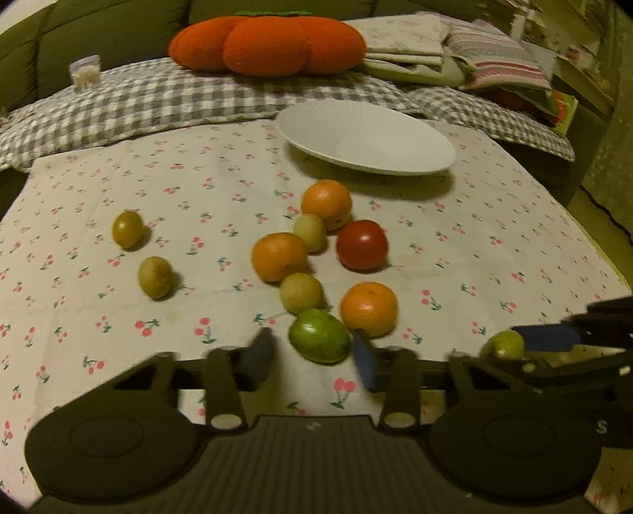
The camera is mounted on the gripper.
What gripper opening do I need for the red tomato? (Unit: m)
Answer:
About 0.037 m
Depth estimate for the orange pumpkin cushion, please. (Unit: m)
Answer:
About 0.324 m
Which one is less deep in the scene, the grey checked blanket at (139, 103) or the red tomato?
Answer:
The red tomato
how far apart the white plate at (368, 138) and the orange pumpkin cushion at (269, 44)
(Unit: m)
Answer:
About 0.199 m
